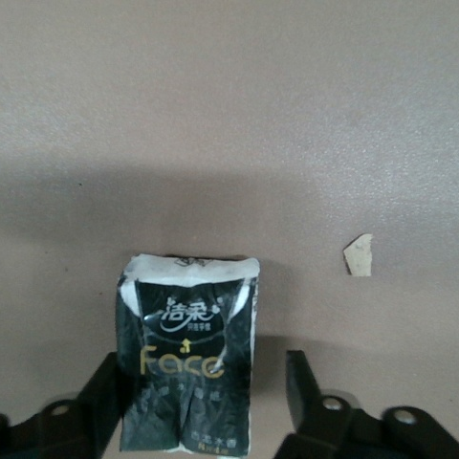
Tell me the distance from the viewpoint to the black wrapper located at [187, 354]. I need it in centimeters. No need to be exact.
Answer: I'd estimate 13 centimeters.
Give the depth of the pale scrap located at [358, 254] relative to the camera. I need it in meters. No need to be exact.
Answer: Estimated at 0.16 meters.
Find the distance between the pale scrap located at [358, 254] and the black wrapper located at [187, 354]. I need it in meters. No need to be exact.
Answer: It's about 0.08 meters.
